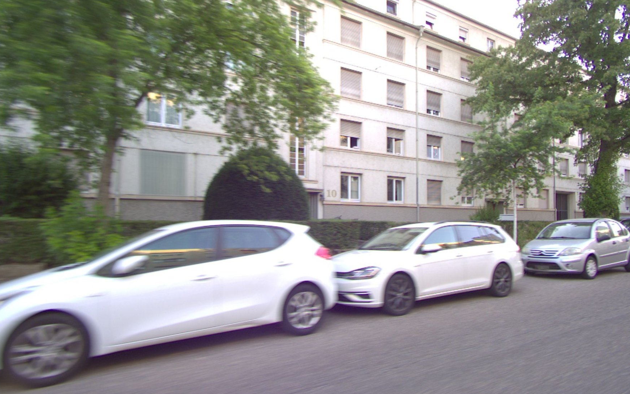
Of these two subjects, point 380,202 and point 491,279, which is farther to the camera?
point 380,202

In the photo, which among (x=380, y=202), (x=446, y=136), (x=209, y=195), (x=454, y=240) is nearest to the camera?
(x=454, y=240)

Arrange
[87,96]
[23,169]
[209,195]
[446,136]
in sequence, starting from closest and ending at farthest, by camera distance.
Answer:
1. [87,96]
2. [23,169]
3. [209,195]
4. [446,136]

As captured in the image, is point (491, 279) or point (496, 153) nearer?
point (491, 279)

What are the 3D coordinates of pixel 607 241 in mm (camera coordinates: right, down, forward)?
(7861, 1137, 9368)

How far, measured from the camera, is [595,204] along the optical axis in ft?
63.7

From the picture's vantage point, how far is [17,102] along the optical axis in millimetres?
5500

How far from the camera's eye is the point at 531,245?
30.9 ft

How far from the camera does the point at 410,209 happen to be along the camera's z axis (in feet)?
77.4

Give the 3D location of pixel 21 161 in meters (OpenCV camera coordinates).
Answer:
(-7.90, -0.93, 9.67)

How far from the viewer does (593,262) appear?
8.98 m

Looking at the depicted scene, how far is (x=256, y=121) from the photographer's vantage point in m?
10.0

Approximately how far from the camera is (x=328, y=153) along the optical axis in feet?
67.4

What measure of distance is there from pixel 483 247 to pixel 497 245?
20.2 inches

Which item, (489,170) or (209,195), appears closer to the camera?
(209,195)

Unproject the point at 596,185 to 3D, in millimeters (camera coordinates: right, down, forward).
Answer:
(15482, -587, 19317)

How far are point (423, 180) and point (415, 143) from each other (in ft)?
8.14

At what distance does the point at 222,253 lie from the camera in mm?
4178

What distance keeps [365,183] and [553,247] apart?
13.4 metres

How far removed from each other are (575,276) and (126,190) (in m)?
16.2

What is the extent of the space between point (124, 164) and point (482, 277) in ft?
47.9

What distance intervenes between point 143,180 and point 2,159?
6.39 metres

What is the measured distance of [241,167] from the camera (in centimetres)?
1023
